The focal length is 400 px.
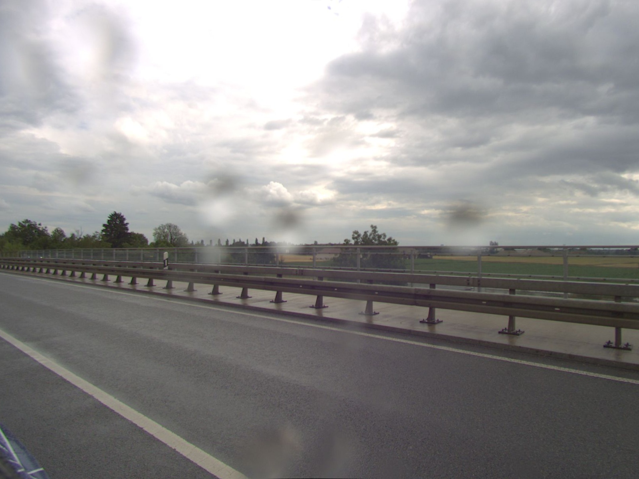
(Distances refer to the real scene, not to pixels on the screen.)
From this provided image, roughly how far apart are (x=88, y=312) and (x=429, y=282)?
7517 millimetres

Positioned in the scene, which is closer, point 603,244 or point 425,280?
point 425,280

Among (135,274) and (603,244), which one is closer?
(603,244)

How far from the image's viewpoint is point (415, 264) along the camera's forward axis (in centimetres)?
1083

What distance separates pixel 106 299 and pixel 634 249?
12.7 metres

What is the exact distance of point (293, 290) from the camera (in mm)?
8866

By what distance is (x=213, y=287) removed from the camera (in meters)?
11.3

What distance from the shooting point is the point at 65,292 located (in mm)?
13525

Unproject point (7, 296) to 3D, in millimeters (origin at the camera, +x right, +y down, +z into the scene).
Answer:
(-9566, 1702, 12223)

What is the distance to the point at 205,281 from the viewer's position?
36.6 feet

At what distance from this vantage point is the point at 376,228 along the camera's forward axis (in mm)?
46723

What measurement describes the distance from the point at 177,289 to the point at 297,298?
187 inches

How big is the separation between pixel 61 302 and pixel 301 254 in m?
7.12

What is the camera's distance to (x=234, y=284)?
33.9 feet

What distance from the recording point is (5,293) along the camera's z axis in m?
13.8

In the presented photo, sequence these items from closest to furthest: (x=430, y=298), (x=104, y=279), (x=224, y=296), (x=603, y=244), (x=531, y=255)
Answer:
(x=430, y=298), (x=603, y=244), (x=531, y=255), (x=224, y=296), (x=104, y=279)

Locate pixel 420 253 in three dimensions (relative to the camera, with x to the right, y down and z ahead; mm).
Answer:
(2697, 365, 10670)

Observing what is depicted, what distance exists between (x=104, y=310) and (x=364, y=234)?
38.7 m

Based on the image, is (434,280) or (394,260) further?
(394,260)

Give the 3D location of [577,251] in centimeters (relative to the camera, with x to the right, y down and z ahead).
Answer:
(535, 24, 827)

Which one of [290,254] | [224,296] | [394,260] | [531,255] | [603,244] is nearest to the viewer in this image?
[603,244]

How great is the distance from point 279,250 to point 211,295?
3.72 meters

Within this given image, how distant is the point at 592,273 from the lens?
320 inches
